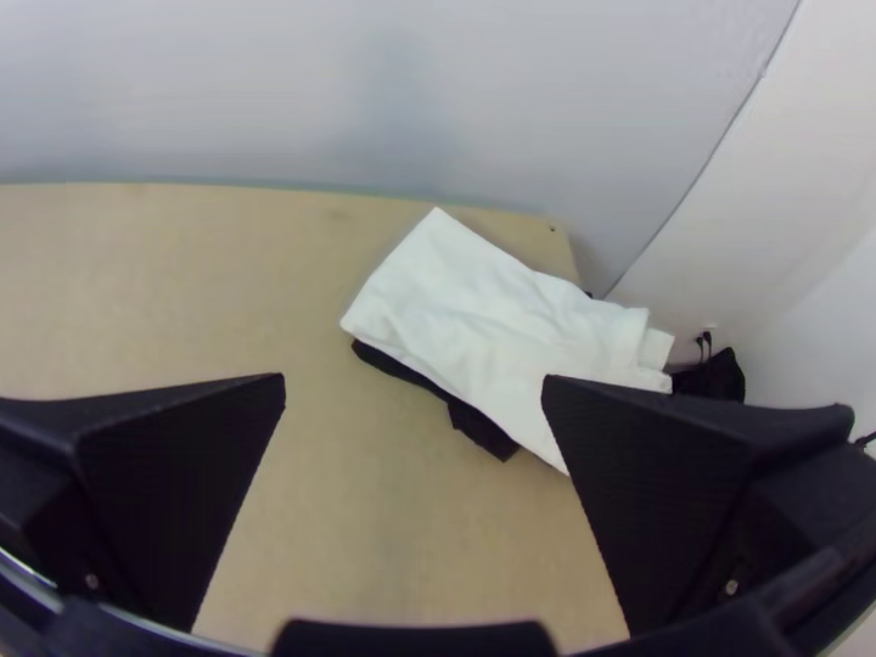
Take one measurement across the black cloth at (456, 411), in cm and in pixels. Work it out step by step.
True span ≈ 18.1 cm
Endpoints: (362, 342), (513, 453)
Apparent span = sqrt((513 - 362)^2 + (453 - 342)^2) = 187 px
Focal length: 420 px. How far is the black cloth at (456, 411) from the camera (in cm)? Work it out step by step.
Distance = focal length * true span / apparent span = 420 * 18.1 / 187 = 40.7 cm
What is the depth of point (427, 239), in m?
0.446
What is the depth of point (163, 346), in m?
0.377
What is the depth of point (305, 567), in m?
0.286
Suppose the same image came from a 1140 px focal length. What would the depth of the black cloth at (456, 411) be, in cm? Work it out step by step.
Distance = focal length * true span / apparent span = 1140 * 18.1 / 187 = 110.3 cm
